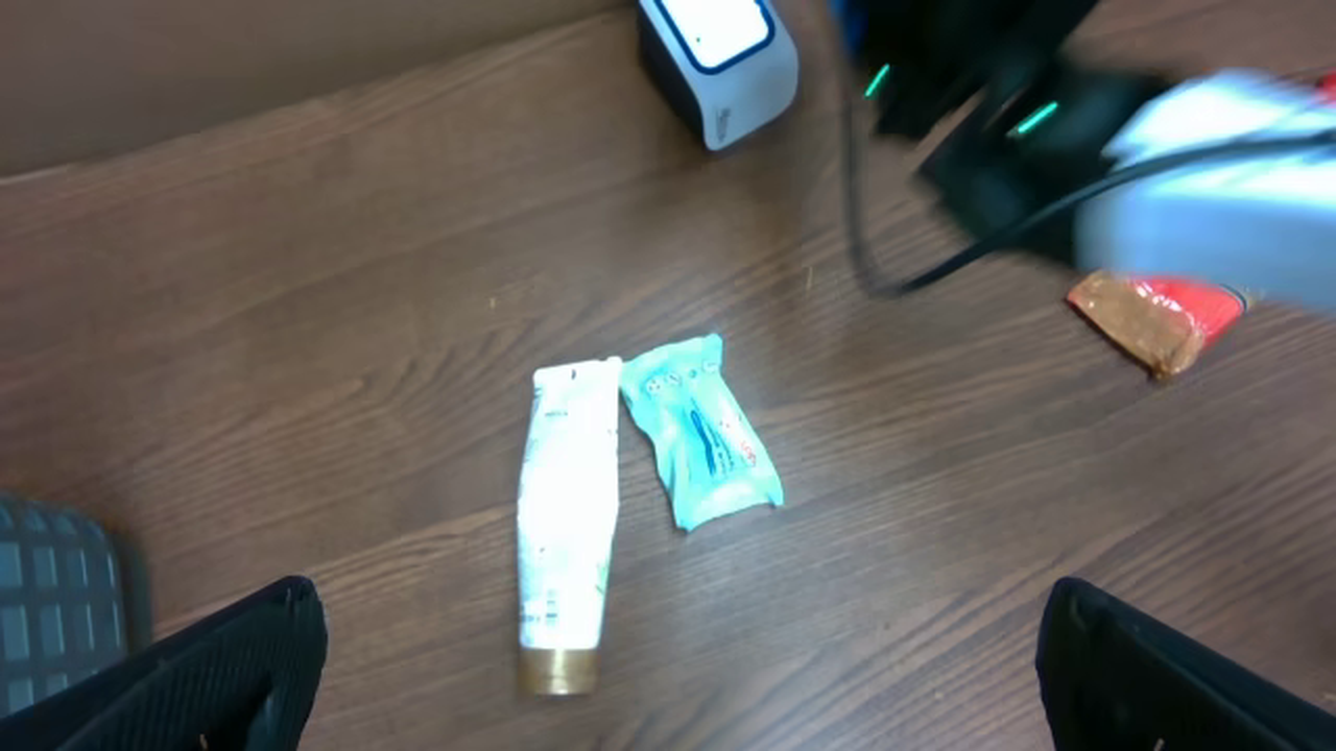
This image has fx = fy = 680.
| approx. length of the white tube seen at 568,476 (m) | 0.213 |
| the white tube seen at 568,476 width (m) | 0.062 |
